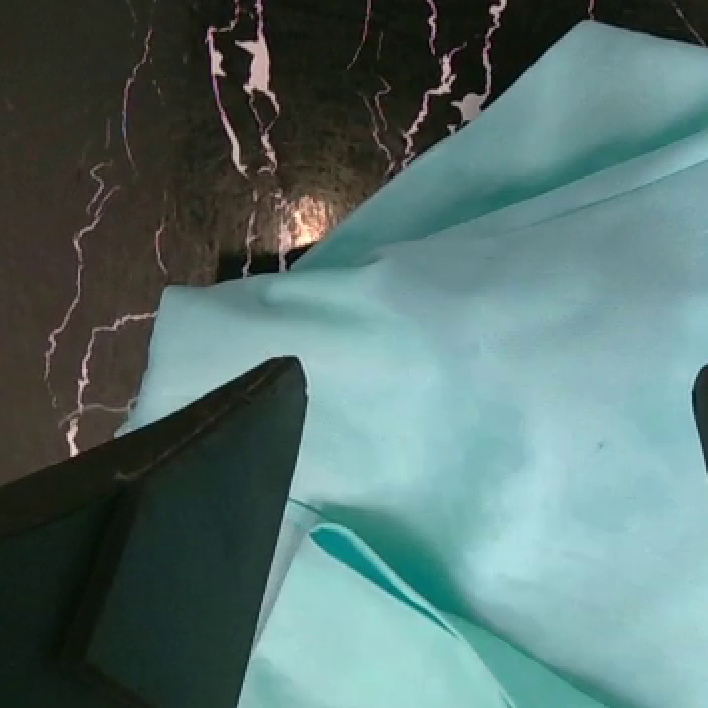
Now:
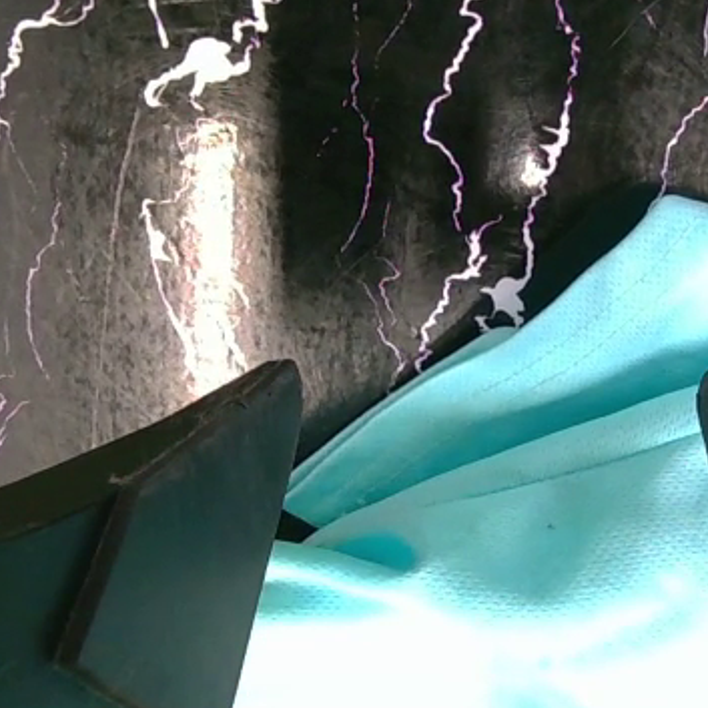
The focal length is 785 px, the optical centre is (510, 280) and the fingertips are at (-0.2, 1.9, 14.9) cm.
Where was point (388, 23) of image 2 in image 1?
out of view
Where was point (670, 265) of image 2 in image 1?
[588, 77]
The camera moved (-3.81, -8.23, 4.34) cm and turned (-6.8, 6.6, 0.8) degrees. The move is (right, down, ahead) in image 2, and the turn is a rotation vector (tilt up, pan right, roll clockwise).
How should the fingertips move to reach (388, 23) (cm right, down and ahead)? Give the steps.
In image 1: out of view, so can't triangulate
Depth ~ 15.9 cm
Right of the camera = (x - centre x) * depth / focal length = (388 - 510) * 15.9 / 785 = -2.5 cm
Down from the camera = (y - centre y) * depth / focal length = (23 - 280) * 15.9 / 785 = -5.2 cm
Offset = (right, down, depth) - fingertips = (-2.5, -5.2, 15.9) - (-0.2, 1.9, 14.9) = (-2.3, -7.1, 1.0) cm
Between the fingers? no
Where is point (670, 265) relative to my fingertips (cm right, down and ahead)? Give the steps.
In image 1: (588, 77)
Lens distortion: small
Without the rotation = (588, 77) rotated by (6.8, -6.6, -0.8) degrees = (495, -25)
Shift in y = -25 - 265 = -290 px
Pixels from centre = -25 - 280 = -305 px
Depth = (focal length * move down - pixels from centre * move ahead) / shift = (785 * (-8.23) - (-305) * 4.34) / (-290) = (-6460.55 - (-1323.7)) / (-290) = -5136.85 / (-290) = 17.7 cm
Right of the camera = (x - centre x) * depth / focal length = (670 - 510) * 17.7 / 785 = 3.6 cm
Down from the camera = (y - centre y) * depth / focal length = (265 - 280) * 17.7 / 785 = -0.3 cm
Offset = (right, down, depth) - fingertips = (3.6, -0.3, 17.7) - (-0.2, 1.9, 14.9) = (3.8, -2.2, 2.8) cm
Between the fingers? no
